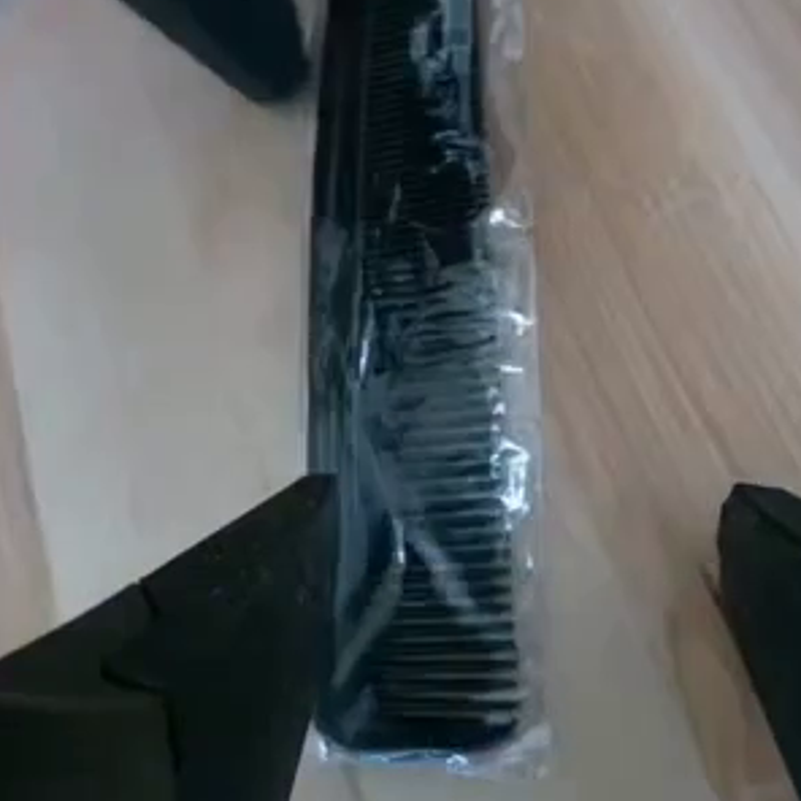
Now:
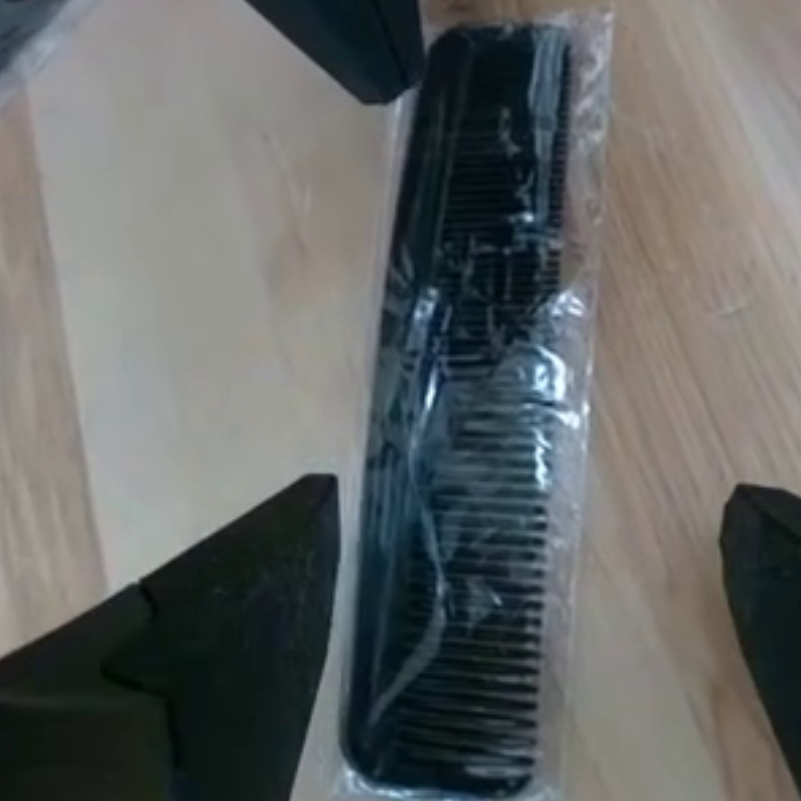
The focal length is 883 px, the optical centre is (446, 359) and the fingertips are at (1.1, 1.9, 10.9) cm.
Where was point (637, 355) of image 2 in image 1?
[574, 266]
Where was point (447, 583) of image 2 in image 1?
[403, 525]
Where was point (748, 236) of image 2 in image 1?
[684, 133]
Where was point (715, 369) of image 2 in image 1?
[657, 273]
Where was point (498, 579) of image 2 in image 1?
[458, 515]
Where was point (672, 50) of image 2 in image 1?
out of view
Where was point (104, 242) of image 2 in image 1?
[36, 214]
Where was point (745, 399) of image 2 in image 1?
[690, 303]
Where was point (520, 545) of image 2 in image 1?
[474, 477]
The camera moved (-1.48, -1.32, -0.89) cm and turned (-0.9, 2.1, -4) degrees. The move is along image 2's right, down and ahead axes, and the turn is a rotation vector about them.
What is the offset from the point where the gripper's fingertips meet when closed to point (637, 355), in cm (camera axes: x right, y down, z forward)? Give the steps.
Match in image 1: (574, 266)
Lens distortion: small
Corrected for the turn = (574, 266) rotated by (0.9, -2.1, 4) degrees = (548, 260)
Parallax in y = 260 − 355 = -95 px
Pixels from centre = 260 − 359 = -99 px
Depth = (focal length × move down − pixels from centre × move ahead) / parallax = (883 × (-1.32) − (-99) × (-0.89)) / (-95) = (-1165.56 − 88.11) / (-95) = -1253.67 / (-95) = 13.2 cm
Right of the camera = (x − centre x) × depth / focal length = (637 − 446) × 13.2 / 883 = 2.9 cm
Down from the camera = (y − centre y) × depth / focal length = (355 − 359) × 13.2 / 883 = -0.1 cm
Offset = (right, down, depth) − fingertips = (2.9, -0.1, 13.2) − (1.1, 1.9, 10.9) = (1.8, -2.0, 2.3) cm
Is that point where the fingertips would close? no
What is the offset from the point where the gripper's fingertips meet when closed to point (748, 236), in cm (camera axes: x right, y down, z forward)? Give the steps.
Match in image 1: (684, 133)
Lens distortion: small
Corrected for the turn = (684, 133) rotated by (0.9, -2.1, 4) degrees = (666, 136)
Parallax in y = 136 − 236 = -100 px
Pixels from centre = 136 − 359 = -223 px
Depth = (focal length × move down − pixels from centre × move ahead) / parallax = (883 × (-1.32) − (-223) × (-0.89)) / (-100) = (-1165.56 − 198.47) / (-100) = -1364.03 / (-100) = 13.6 cm
Right of the camera = (x − centre x) × depth / focal length = (748 − 446) × 13.6 / 883 = 4.7 cm
Down from the camera = (y − centre y) × depth / focal length = (236 − 359) × 13.6 / 883 = -1.9 cm
Offset = (right, down, depth) − fingertips = (4.7, -1.9, 13.6) − (1.1, 1.9, 10.9) = (3.6, -3.8, 2.7) cm
Is that point where the fingertips would close? no
